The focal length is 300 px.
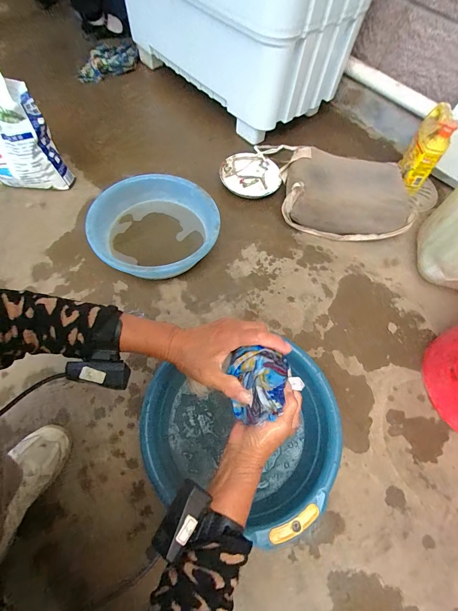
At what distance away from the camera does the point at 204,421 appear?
1.926 ft

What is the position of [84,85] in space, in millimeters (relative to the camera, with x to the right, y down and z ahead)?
(-604, -917, 1238)

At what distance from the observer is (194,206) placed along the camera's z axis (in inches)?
33.26

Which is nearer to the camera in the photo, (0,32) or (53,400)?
(53,400)

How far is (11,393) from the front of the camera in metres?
0.619

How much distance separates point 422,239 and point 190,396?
0.737 meters

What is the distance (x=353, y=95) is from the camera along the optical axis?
115.9 cm

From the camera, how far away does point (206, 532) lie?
1.037 ft

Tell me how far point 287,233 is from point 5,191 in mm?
845

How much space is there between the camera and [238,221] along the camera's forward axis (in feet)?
2.950

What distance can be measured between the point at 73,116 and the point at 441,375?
1.423 metres

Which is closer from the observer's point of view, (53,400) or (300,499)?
(300,499)

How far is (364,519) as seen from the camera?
0.561 meters

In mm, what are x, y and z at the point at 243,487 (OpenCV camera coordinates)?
(17, 211, 343)

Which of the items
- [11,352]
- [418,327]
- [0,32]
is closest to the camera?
[11,352]

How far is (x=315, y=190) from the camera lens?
81.4 cm

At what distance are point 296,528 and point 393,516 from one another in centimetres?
25.5

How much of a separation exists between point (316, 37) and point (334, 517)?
1180 millimetres

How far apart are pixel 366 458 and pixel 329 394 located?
0.195 meters

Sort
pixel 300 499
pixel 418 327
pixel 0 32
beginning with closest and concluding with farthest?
pixel 300 499, pixel 418 327, pixel 0 32

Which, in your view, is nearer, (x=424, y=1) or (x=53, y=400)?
(x=53, y=400)

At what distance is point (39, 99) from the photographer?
3.621 ft

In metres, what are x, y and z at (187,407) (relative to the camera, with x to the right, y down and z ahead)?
(-0.084, 0.205, 0.596)
